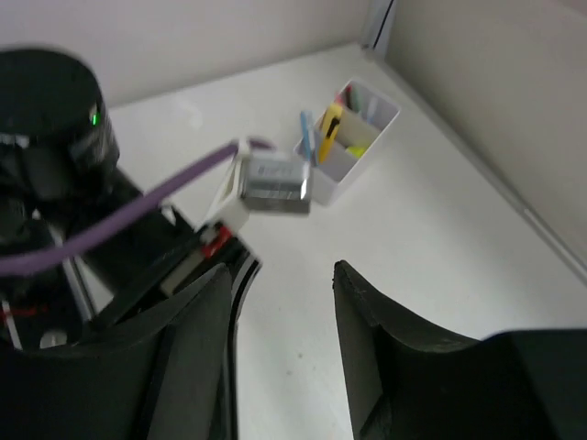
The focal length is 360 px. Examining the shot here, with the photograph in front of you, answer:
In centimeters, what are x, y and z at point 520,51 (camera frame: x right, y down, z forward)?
(38.2, -29.0, 60.8)

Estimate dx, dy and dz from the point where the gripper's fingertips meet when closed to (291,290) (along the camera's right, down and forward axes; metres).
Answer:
(-0.001, 0.080, 0.384)

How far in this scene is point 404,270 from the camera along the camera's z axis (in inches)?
22.69

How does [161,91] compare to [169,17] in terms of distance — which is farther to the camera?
[161,91]

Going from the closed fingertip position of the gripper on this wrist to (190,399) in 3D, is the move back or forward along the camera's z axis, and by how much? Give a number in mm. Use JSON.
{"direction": "back", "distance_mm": 60}

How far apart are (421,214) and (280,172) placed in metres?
0.484

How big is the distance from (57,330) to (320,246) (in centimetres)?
37.6

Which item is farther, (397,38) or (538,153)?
(397,38)

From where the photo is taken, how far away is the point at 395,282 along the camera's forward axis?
0.564m

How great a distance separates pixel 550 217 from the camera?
665 mm

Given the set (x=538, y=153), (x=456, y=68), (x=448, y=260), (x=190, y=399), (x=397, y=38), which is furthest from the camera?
(x=397, y=38)

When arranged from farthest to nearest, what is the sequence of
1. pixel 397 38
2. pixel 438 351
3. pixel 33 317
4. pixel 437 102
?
pixel 397 38 → pixel 437 102 → pixel 33 317 → pixel 438 351

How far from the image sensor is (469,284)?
0.582 meters

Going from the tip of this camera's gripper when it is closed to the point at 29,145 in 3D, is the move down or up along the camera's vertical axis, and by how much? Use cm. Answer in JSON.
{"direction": "up", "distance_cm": 5.2}

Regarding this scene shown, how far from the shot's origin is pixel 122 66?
2.027 ft

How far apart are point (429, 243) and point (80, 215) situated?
1.748 feet

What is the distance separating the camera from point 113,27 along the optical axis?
56.7 centimetres

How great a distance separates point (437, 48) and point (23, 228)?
81.1 centimetres

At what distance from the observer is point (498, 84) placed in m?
0.665

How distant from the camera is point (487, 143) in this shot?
732 millimetres

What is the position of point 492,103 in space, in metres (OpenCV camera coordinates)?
(0.378, -0.230, 0.690)

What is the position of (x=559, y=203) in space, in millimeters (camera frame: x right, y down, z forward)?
(473, -33, 641)

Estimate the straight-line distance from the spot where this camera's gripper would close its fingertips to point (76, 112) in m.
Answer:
0.115

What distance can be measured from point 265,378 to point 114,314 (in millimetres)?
331

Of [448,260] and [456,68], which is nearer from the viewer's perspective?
[448,260]

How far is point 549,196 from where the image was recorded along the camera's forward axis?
65.2 centimetres

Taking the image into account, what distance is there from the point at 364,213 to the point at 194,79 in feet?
1.398
